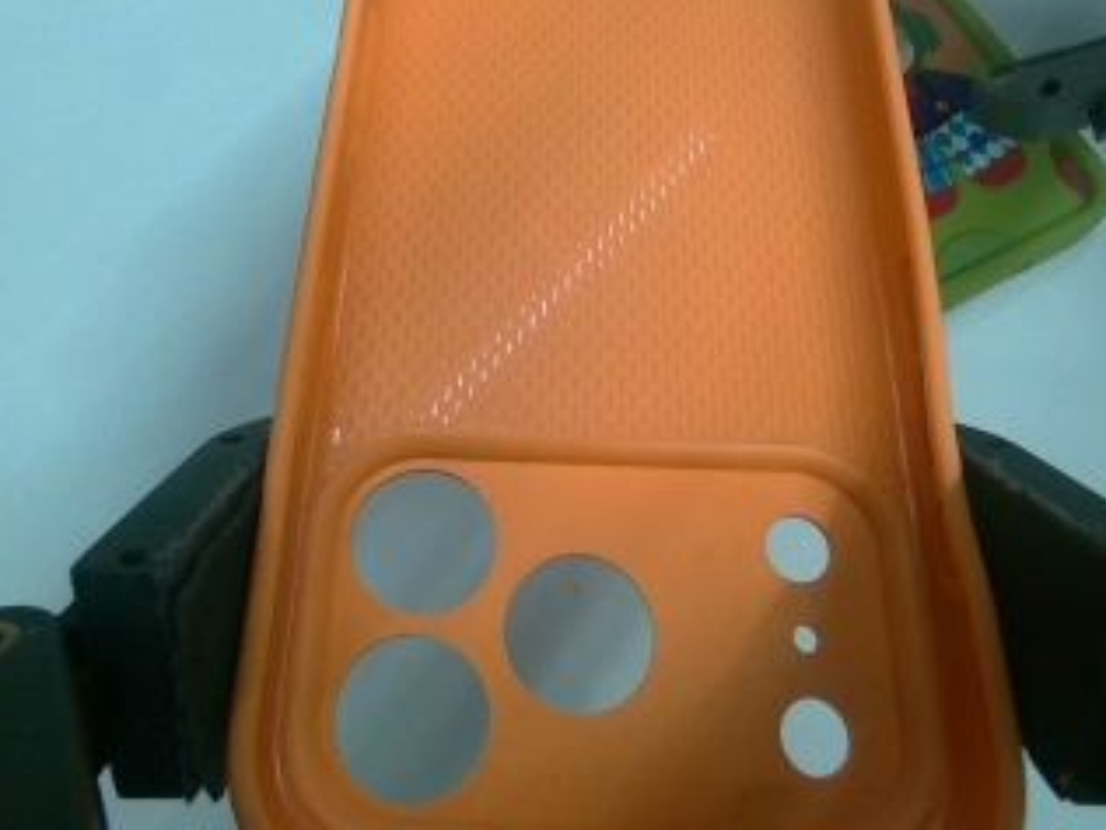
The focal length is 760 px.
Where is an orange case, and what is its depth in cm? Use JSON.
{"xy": [617, 323], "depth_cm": 8.8}
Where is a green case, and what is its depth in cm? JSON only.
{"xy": [1020, 194], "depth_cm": 19.0}
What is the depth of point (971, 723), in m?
0.068
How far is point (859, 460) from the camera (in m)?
0.081
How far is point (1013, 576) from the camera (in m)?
0.068
